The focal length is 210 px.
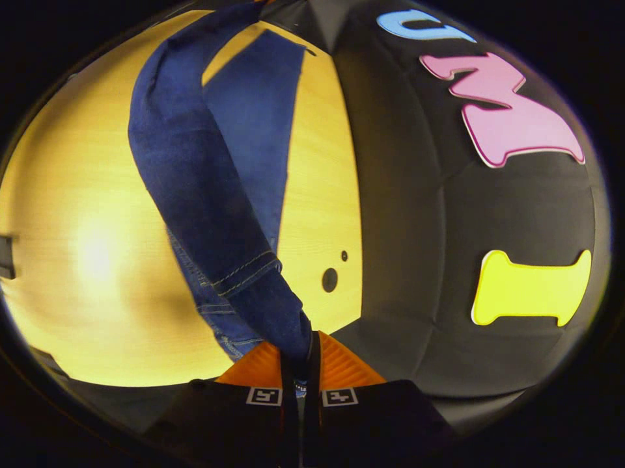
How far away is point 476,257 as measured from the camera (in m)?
0.323

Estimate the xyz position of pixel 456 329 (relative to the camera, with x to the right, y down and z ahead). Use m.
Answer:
(0.325, 0.236, 0.335)

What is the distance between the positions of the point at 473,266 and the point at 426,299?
140 mm

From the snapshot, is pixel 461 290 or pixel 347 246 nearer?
pixel 461 290

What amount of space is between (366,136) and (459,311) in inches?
21.50

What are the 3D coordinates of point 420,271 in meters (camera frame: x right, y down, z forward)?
(0.244, 0.093, 0.419)

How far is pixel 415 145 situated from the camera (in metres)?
0.422

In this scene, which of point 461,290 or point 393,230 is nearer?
point 461,290

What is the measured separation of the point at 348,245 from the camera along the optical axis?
491 millimetres

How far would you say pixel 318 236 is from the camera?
0.409 metres

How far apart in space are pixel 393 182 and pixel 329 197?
18.0 cm

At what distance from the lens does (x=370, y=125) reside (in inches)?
19.34

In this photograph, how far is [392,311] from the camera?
18.09 inches

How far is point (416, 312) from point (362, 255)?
220mm

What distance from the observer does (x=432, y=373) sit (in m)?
0.343

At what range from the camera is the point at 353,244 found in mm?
507
